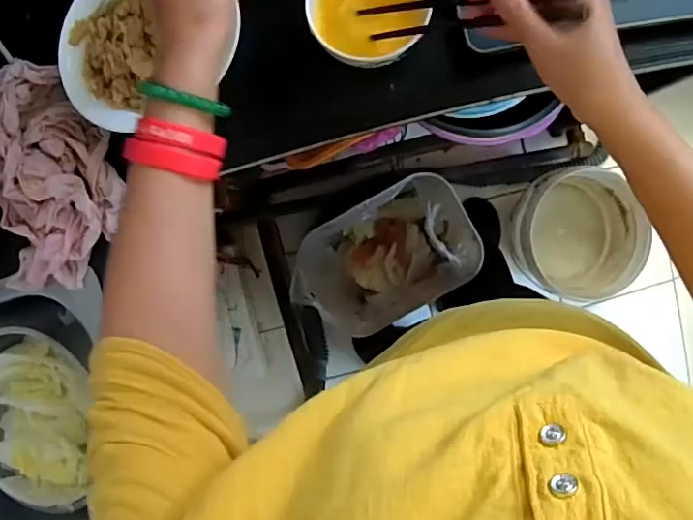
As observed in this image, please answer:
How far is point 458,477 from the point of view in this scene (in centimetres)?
22.4

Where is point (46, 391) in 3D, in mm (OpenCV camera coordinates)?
(-374, 158, 658)

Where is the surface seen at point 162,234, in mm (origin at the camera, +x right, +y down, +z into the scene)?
(-109, -15, 342)

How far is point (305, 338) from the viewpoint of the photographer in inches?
51.75

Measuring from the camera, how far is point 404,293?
3.828 ft

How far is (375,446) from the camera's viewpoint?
244 mm

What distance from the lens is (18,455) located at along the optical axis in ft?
2.059

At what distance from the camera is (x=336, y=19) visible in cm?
47.9

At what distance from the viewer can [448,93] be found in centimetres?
53.1

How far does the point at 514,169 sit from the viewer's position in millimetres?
1280

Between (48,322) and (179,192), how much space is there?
419mm

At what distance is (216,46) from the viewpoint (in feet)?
1.127

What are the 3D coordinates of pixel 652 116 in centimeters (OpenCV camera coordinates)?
(17.7, -8.6, 31.0)
